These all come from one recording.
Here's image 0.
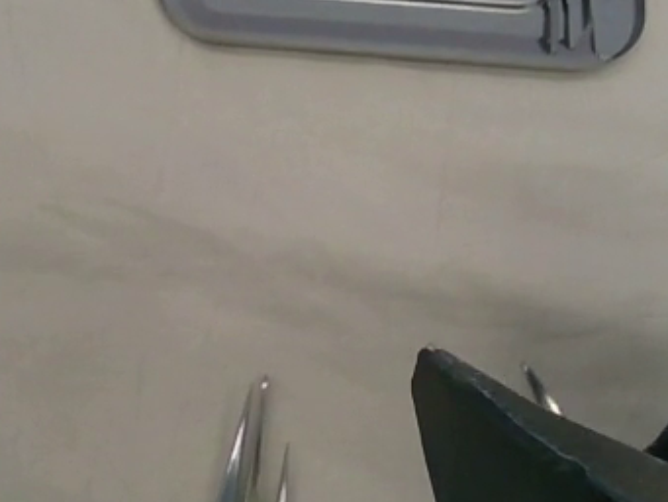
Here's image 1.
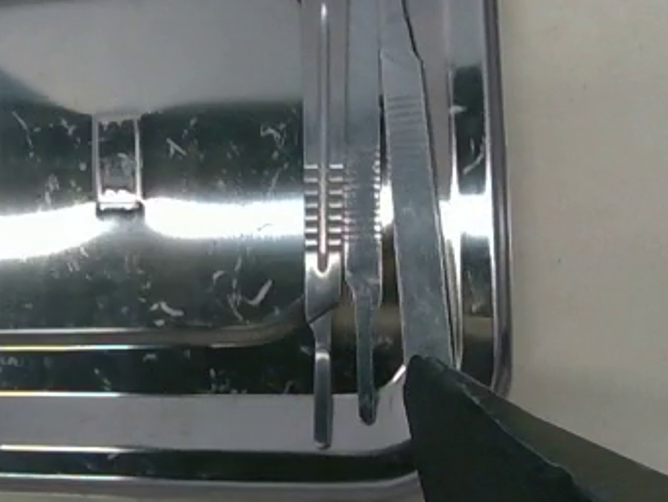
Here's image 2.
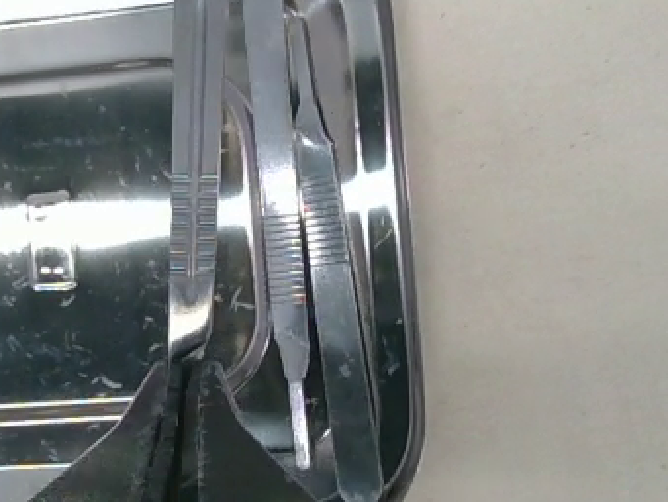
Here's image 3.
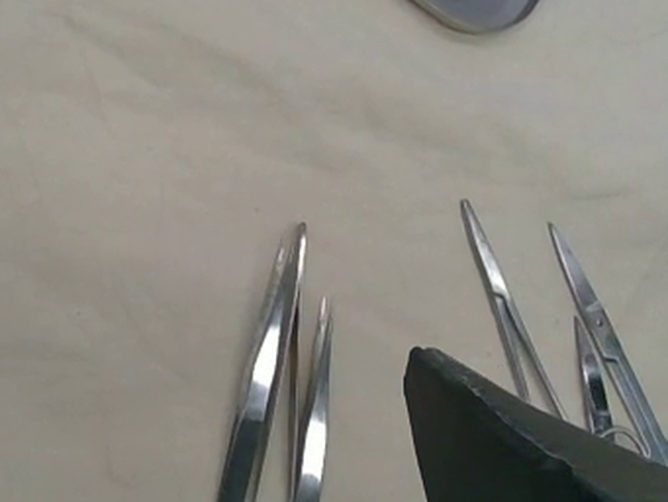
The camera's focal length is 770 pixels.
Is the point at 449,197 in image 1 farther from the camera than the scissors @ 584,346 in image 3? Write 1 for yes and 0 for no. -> 0
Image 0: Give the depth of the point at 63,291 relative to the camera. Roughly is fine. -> 34 cm
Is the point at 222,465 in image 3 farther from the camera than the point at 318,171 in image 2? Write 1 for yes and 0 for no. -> 1
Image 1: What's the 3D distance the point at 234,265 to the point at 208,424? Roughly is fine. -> 4 cm
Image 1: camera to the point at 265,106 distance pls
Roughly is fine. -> 19 cm
